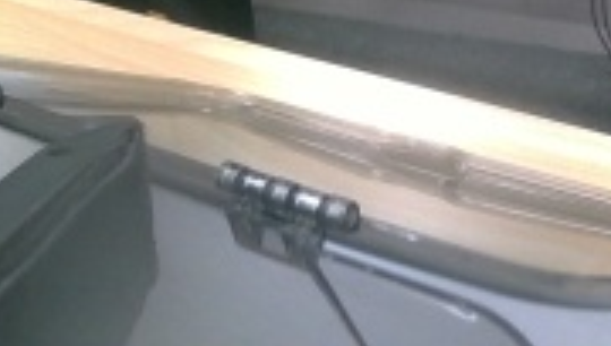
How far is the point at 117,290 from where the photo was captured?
9.0 centimetres

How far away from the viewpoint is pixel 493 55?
4.831 ft

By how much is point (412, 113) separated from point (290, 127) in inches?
2.39

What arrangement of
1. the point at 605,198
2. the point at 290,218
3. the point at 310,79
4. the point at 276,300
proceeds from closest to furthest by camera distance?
the point at 290,218 < the point at 276,300 < the point at 605,198 < the point at 310,79

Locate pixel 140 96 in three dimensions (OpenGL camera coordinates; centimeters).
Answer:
(-8.6, 4.2, -40.9)

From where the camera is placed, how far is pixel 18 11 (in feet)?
1.633

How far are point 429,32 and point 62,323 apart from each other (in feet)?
5.142

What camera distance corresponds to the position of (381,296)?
0.457 feet

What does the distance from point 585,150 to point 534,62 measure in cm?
119.0

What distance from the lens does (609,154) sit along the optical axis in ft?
0.988

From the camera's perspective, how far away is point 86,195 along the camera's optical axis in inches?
3.25

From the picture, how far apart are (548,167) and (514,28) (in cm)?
130.9

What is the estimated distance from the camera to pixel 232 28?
1.469 m

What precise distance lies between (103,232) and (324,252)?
2.45 inches

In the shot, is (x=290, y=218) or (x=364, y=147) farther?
(x=364, y=147)

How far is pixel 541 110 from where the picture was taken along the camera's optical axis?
1.319 m

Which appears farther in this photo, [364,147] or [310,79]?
[310,79]

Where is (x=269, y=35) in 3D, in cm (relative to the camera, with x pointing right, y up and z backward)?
(-7.6, 31.6, -169.1)

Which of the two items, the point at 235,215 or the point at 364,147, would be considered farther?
the point at 364,147

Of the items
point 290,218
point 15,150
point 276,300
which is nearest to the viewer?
point 290,218

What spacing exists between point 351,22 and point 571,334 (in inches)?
59.49

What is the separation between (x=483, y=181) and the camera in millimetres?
308

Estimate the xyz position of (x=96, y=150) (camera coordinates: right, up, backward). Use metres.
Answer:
(-0.024, 0.003, -0.089)
